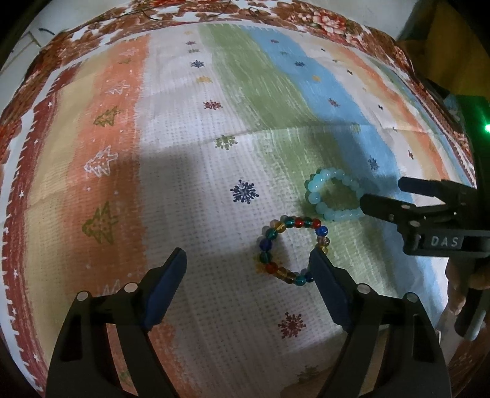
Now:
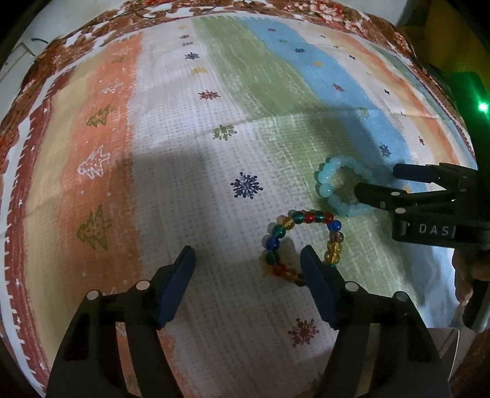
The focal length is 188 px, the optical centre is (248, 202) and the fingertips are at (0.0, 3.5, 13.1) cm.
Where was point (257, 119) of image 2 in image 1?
[257, 131]
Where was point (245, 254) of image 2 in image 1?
[241, 253]
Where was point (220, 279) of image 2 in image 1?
[217, 275]
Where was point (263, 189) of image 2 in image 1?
[259, 196]
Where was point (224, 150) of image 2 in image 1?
[225, 159]
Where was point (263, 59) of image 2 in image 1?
[265, 71]
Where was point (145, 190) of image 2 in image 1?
[151, 191]
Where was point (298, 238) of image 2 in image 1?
[289, 241]
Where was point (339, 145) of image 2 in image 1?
[330, 158]
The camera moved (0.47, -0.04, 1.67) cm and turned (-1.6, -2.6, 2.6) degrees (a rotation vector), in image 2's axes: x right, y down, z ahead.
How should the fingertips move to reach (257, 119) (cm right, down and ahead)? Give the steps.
Same point in image 1: (257, 131)
Lens distortion: small
Without the rotation = (257, 131) rotated by (1.6, 2.6, -2.6) degrees = (262, 124)
Disparity in x = 262 - 257 = 5 px, too small to triangulate
Depth ≈ 16.9 cm
Right of the camera ≈ 0.9 cm
Down from the camera ≈ -8.0 cm
Offset = (right, down, depth) - fingertips = (0.9, -8.0, 16.9) - (0.0, 3.5, 13.1) = (0.9, -11.5, 3.8) cm
Is that point where the fingertips would close? no
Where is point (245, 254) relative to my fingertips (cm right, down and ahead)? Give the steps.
Same point in image 1: (241, 253)
Lens distortion: small
Without the rotation = (241, 253) rotated by (1.6, 2.6, -2.6) degrees = (252, 247)
Disparity in x = 252 - 245 = 7 px, too small to triangulate
Depth ≈ 12.4 cm
Right of the camera = (x - centre x) × depth / focal length = (245 - 248) × 12.4 / 188 = -0.2 cm
Down from the camera = (y - centre y) × depth / focal length = (254 - 202) × 12.4 / 188 = 3.4 cm
Offset = (right, down, depth) - fingertips = (-0.2, 3.4, 12.4) - (0.0, 3.5, 13.1) = (-0.2, -0.1, -0.7) cm
Is that point where the fingertips would close? yes
